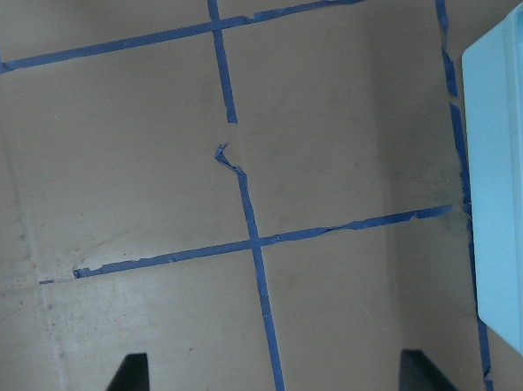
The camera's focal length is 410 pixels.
depth of the light blue bin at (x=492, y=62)
[A] 563 mm
[B] 386 mm
B
Left or right of the claw is the light blue bin?
[A] left
[B] right
B
